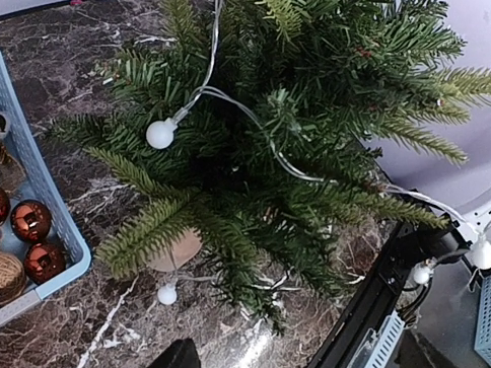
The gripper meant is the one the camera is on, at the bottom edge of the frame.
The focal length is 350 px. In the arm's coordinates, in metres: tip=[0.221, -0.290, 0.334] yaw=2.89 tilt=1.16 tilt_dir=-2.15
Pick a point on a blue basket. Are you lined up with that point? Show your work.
Blue basket: pixel (48, 248)
Where the gripper would land if it went straight down: (122, 367)
Error right in the picture ~ -0.104 m
Error up in the picture ~ 0.097 m
Picture right, in the arm's axes = (cos(yaw), sin(yaw)) = (cos(2.89), sin(2.89)) = (-0.969, 0.249)
Picture up, in the arm's axes = (-sin(yaw), cos(yaw)) = (-0.249, -0.969)
Move = error right * picture right + error up * picture up = -0.104 * (-0.969, 0.249) + 0.097 * (-0.249, -0.969) = (0.077, -0.120) m
Target = tip + move = (0.221, -0.290) + (0.077, -0.120) = (0.298, -0.410) m
Length of the move = sqrt(0.077**2 + (-0.120)**2) = 0.143 m
Lined up (within 0.02 m)? 0.143 >= 0.02, so no
